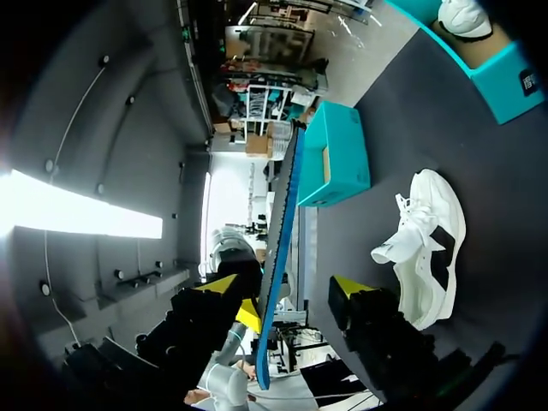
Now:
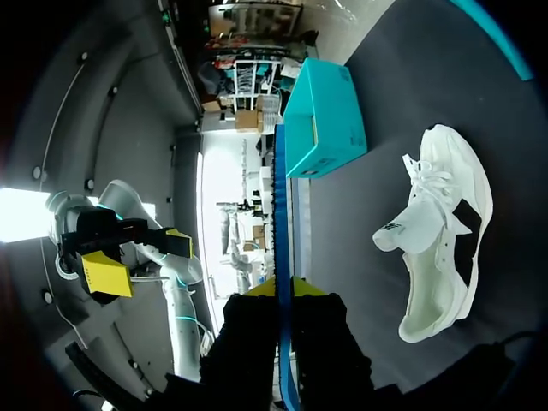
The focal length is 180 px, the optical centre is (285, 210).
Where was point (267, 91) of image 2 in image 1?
[277, 117]
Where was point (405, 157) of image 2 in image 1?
[397, 195]
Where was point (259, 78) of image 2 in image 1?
[270, 103]
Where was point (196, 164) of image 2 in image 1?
[204, 183]
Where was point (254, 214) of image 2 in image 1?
[258, 237]
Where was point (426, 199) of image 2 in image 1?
[410, 227]
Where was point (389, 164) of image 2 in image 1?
[386, 199]
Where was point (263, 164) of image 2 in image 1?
[269, 189]
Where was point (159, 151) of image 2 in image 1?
[169, 167]
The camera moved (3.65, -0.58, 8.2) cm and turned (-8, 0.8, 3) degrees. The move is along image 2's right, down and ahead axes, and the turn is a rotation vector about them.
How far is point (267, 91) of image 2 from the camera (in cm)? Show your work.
Match in image 1: (277, 117)
Lens distortion: too large to triangulate
Estimated depth ≈ 336.7 cm
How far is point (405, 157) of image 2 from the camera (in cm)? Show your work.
Match in image 1: (397, 195)
Lens distortion: too large to triangulate
Estimated depth ≈ 19.1 cm
